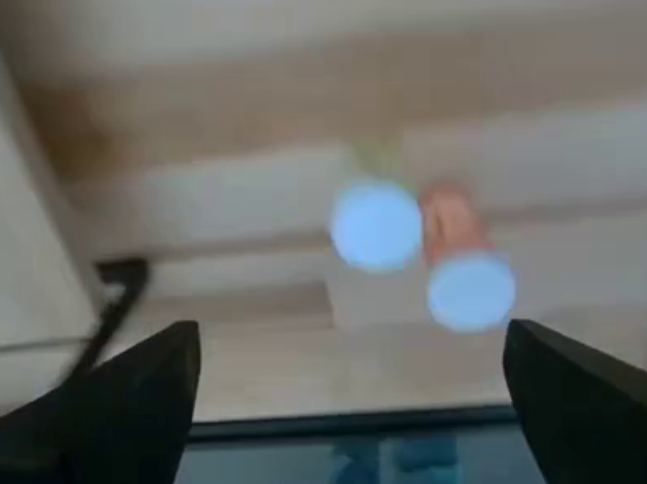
What's the remaining forward stroke to the white cap @ <376, 218>?
(A) 3.6 centimetres
(B) 5.3 centimetres
-> B
How far would my fingertips travel in a straight line to get to the small pink-filled white-capped bottle @ <472, 276>?
(A) 6.4 centimetres
(B) 11.5 centimetres
-> A
To get the tool pointing straight at the white cap @ <376, 218>, which way do I go and by how much?
-> Right: 1.1 centimetres; up: 1.0 centimetres
